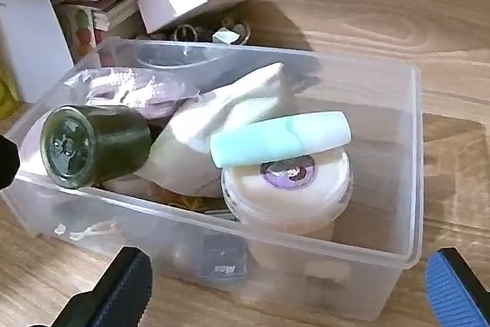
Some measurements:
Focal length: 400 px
Operator: If you traced a finger across the picture starting from its left side, would it hit the dark green bottle at [95, 143] after the mint tube?
Robot: no
Operator: If a robot misplaced the dark green bottle at [95, 143] onto the mint tube's location, which direction in the image fixes it, right or left?
Robot: left
